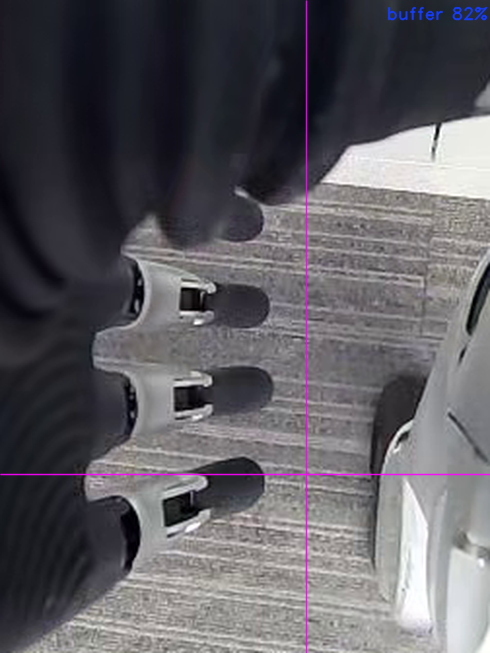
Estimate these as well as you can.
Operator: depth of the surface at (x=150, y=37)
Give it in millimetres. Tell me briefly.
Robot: Depth: 52 mm.
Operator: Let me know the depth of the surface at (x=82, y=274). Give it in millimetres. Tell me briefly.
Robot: Maybe 69 mm.
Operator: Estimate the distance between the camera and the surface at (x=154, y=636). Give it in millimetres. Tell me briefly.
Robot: That's 586 mm.
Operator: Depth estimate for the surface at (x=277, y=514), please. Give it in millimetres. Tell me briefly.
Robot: Estimated at 572 mm.
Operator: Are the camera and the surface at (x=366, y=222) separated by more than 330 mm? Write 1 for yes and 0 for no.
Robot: 1
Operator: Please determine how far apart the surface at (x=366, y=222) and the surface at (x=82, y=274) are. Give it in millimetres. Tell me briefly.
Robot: The distance is about 535 mm.
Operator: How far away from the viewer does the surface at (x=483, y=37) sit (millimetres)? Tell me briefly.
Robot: Close to 62 mm.
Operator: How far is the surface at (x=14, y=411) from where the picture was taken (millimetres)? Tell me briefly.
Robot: Looks like 79 mm.
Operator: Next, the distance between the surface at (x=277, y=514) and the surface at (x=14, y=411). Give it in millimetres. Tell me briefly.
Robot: Roughly 522 mm.
